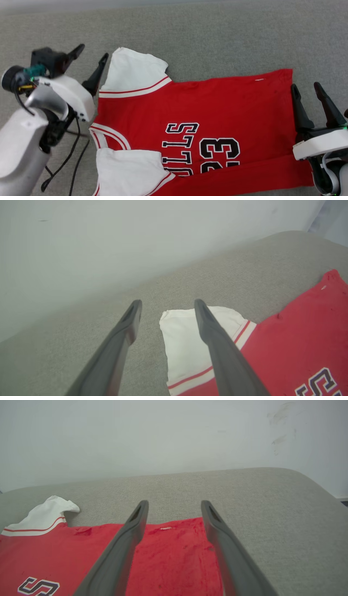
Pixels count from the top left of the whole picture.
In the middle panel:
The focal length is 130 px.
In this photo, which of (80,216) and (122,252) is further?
(122,252)

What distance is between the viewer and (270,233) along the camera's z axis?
68.5 centimetres

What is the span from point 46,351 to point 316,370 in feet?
1.473

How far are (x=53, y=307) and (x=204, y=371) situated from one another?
494mm

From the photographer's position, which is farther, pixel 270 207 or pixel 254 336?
pixel 270 207

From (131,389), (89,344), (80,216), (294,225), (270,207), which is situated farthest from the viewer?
(294,225)

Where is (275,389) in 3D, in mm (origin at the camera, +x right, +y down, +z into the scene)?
(134, 126, 166)

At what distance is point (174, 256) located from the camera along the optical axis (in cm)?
50.6

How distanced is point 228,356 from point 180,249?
1.566ft

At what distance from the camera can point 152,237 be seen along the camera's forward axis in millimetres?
422

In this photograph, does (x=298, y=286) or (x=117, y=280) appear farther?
(x=117, y=280)

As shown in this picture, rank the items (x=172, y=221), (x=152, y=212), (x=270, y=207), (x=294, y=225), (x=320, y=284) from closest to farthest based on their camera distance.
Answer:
(x=320, y=284) < (x=152, y=212) < (x=172, y=221) < (x=270, y=207) < (x=294, y=225)

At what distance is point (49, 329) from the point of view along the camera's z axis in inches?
10.90

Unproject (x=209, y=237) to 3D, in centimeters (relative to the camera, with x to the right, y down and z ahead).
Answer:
(14.2, -22.0, 52.5)

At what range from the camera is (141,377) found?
19.1 centimetres

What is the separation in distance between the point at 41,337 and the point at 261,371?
408mm

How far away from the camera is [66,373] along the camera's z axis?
0.669 ft

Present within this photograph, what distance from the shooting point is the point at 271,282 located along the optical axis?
11.63 inches

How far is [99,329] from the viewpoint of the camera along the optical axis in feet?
0.846

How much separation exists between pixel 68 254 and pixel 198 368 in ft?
1.354

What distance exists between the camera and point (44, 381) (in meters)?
0.199

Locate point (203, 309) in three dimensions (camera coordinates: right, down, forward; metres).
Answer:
(0.020, 0.011, 0.092)

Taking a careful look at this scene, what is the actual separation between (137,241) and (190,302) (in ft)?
0.870
